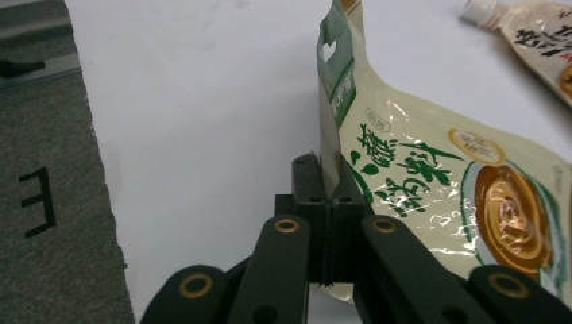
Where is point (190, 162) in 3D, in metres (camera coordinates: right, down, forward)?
(-0.050, 0.000, 0.155)

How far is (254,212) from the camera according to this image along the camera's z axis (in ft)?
0.46

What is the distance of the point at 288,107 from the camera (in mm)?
178

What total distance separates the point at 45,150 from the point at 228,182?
1.00 meters

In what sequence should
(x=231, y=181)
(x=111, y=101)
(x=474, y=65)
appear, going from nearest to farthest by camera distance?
(x=231, y=181) < (x=111, y=101) < (x=474, y=65)

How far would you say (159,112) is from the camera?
17.1 centimetres

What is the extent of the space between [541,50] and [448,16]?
6.9 cm

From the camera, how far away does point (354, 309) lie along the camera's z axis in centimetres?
10.8

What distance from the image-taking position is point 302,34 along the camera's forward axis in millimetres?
215

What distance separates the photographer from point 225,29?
0.21m

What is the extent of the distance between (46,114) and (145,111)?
40.70 inches

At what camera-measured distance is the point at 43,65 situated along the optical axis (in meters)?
1.04

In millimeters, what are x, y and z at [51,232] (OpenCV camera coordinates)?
(-602, 181, 745)

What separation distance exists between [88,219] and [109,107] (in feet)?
2.45

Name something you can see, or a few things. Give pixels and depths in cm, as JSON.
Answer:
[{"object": "cream-and-green glossy foil pouch", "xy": [432, 169], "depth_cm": 14.7}]

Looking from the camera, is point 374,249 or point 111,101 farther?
point 111,101

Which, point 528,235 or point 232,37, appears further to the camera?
point 232,37

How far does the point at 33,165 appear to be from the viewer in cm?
84.0
